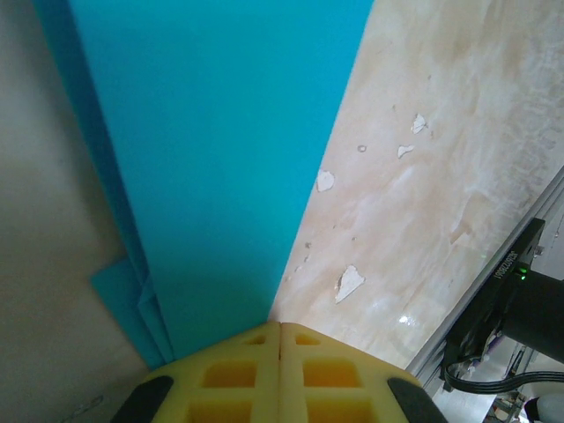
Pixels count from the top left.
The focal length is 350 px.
the point at (399, 48) camera distance (cm) = 9
the point at (265, 356) depth estimate (cm) = 7
distant one of the point at (274, 374), the point at (310, 263) = point at (310, 263)
camera-to-point at (19, 44) distance (cm) = 4
